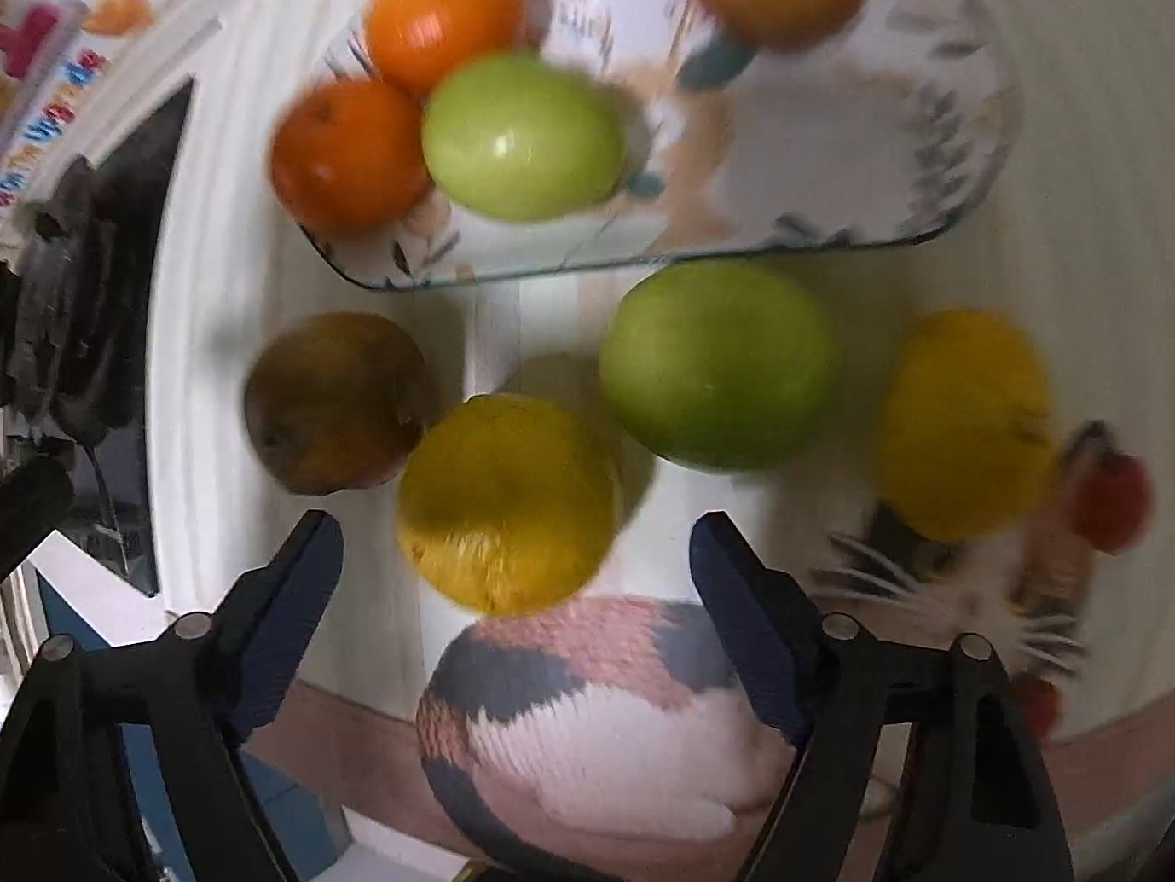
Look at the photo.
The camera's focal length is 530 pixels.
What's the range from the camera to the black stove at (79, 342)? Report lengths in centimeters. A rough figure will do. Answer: 32 cm.
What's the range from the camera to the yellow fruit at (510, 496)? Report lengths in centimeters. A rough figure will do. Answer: 12 cm.
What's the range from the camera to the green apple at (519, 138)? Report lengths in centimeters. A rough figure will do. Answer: 13 cm.
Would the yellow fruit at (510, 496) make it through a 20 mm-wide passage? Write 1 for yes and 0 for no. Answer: 0
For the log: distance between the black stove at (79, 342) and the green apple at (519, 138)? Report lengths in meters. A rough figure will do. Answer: 0.40 m.
